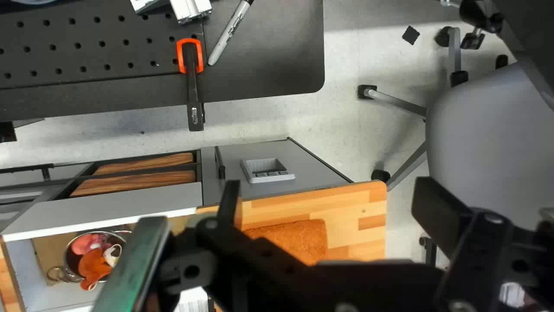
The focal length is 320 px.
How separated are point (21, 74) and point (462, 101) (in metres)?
0.814

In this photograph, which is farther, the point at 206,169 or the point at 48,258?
the point at 206,169

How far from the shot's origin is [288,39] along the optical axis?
415mm

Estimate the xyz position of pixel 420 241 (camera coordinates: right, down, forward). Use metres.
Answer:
(0.662, 0.395, 1.459)

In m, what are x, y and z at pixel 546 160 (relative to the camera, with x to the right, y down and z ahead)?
(0.677, 0.012, 0.794)

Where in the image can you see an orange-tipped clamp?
(190, 80)

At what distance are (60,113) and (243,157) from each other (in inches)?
23.23

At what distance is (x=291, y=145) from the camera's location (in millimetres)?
1093

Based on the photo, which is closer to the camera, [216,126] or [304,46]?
[304,46]

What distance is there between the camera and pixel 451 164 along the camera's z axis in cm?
76.4

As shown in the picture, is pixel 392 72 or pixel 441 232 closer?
pixel 441 232

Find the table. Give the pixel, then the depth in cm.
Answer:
[346,203], 66.3 cm

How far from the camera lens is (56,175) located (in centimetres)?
92.0

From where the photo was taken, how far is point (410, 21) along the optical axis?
1193mm

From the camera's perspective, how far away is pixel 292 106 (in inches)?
46.61

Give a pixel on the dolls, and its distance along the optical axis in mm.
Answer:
[93, 262], 605 mm

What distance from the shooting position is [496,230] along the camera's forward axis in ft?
0.330

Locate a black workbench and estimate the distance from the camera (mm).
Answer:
(268, 56), 416 mm

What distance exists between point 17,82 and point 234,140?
808 mm

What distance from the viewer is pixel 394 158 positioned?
1.332 metres

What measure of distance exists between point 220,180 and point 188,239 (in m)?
0.645
